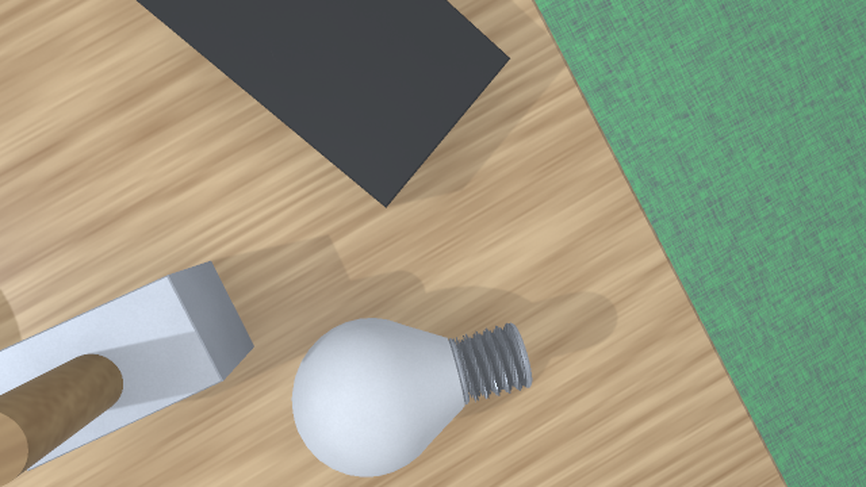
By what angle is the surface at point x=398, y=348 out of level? 58°
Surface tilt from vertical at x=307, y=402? 42°
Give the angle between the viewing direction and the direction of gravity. 7°
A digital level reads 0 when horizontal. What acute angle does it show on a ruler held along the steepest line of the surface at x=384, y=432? 13°
